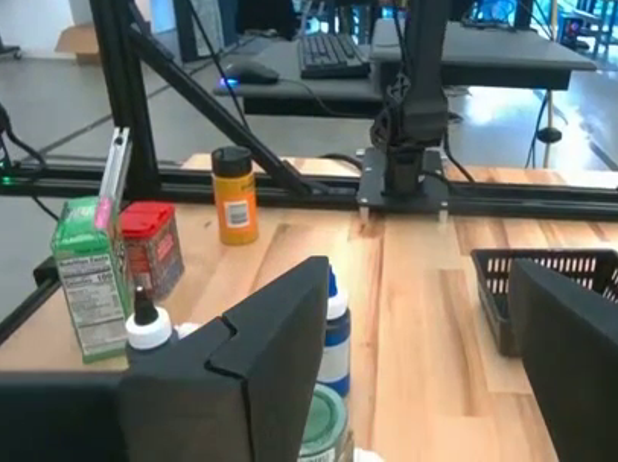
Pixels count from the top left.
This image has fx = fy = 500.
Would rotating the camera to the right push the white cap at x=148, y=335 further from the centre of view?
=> Yes.
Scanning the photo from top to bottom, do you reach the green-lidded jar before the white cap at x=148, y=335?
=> No.
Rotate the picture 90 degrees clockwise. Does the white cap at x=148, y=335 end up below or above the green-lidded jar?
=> Above.
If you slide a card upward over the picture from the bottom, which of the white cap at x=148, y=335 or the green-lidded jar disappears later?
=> The white cap.
